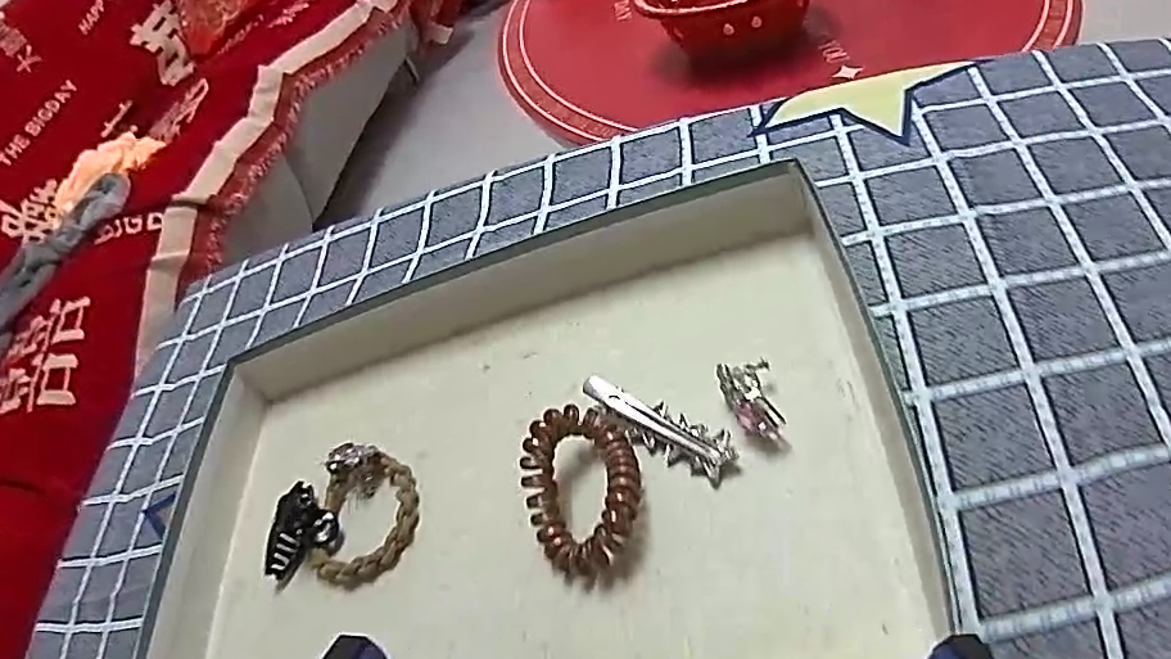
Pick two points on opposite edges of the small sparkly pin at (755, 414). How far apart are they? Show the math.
True span ≈ 3.2 cm
Edges: (740, 364), (767, 450)
Span in the image = sqrt((767 - 740)^2 + (450 - 364)^2) = 90 px
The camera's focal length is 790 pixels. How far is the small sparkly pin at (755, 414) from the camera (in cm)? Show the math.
Distance from the camera = focal length * true span / span in the image = 790 * 3.2 / 90 = 28.1 cm
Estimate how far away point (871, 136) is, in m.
0.352
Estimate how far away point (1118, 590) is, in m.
0.195
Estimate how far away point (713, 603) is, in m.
0.236
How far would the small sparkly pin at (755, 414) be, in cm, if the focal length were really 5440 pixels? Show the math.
Distance from the camera = focal length * true span / span in the image = 5440 * 3.2 / 90 = 193.4 cm
